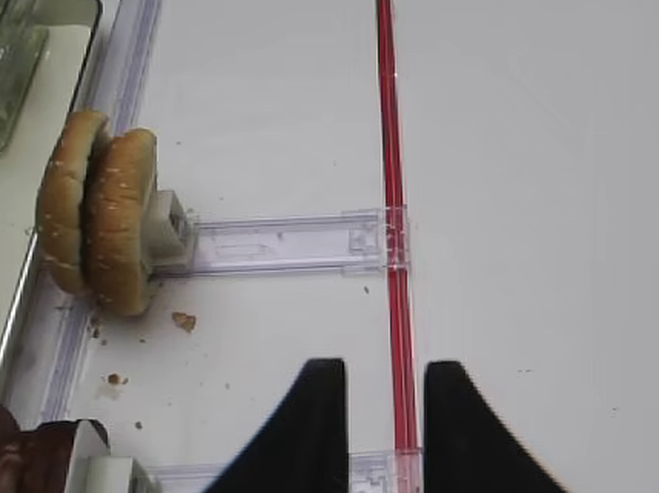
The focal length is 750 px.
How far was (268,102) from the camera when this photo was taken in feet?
1.38

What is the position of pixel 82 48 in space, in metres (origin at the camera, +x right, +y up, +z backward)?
(-0.143, 0.116, -0.446)

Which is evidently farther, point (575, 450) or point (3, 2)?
point (3, 2)

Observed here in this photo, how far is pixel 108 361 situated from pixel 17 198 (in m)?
0.11

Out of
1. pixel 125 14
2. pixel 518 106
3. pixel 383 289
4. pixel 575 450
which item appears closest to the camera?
pixel 575 450

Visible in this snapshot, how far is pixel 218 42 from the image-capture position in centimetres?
45.1

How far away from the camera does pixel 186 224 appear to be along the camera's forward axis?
352 millimetres

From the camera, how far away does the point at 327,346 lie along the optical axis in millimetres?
334

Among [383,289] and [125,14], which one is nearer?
[383,289]

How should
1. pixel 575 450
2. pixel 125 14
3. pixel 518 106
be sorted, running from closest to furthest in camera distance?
pixel 575 450, pixel 518 106, pixel 125 14

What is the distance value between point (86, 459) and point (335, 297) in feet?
0.41

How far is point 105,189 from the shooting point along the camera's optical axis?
0.994 ft

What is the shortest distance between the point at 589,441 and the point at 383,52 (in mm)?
247

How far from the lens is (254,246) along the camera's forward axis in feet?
1.20

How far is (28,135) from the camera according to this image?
0.41 metres

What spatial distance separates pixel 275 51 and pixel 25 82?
13.9 cm

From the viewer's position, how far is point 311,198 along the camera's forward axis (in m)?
0.38

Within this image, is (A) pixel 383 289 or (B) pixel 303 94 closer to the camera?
(A) pixel 383 289

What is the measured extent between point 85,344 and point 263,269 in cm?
8.4

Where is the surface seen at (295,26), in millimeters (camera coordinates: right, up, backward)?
(-21, 134, -455)

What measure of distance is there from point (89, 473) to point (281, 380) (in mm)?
83

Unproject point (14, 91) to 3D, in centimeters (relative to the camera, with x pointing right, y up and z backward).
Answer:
(-16.8, 8.3, -41.5)

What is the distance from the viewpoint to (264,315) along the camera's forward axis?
34.5 cm
